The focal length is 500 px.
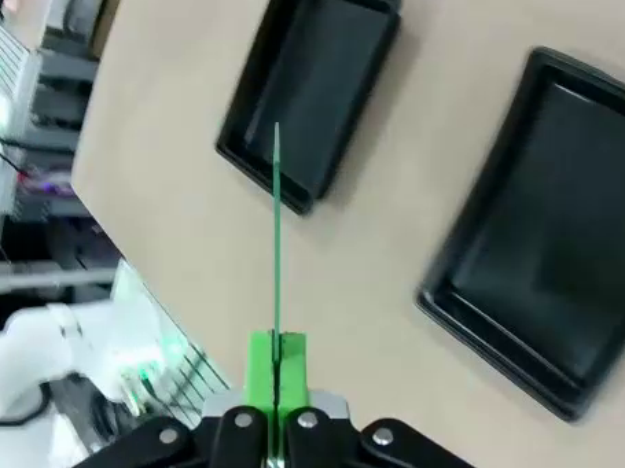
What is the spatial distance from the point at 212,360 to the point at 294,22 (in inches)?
14.02

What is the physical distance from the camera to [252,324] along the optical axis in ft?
1.543

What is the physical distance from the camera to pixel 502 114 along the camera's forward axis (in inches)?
12.51

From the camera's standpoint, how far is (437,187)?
0.351 m

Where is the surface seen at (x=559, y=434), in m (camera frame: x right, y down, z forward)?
(0.170, 0.134, 0.285)

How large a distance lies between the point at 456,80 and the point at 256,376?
0.287 m

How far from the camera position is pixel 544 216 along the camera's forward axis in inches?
11.77

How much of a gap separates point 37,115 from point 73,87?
27.1cm

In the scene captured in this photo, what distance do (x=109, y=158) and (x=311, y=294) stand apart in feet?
1.328

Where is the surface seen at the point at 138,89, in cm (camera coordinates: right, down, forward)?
(-23.1, -19.4, 60.8)

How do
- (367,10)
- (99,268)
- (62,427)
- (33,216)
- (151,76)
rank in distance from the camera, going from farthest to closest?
(99,268) > (33,216) > (62,427) > (151,76) > (367,10)

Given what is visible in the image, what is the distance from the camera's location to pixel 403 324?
0.368 metres

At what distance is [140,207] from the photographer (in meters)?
0.600

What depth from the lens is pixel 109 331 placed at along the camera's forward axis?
29.31 inches

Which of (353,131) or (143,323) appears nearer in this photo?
(353,131)

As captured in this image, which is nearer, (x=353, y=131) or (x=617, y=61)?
(x=617, y=61)

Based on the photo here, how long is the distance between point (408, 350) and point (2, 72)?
1864mm

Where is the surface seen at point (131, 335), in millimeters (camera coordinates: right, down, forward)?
(-308, 176, 790)

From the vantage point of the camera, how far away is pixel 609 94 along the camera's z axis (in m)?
0.251

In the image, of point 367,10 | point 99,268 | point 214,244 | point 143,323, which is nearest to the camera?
point 367,10

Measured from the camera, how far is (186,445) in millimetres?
97

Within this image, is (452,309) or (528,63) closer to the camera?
(528,63)

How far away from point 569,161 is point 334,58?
0.707 ft
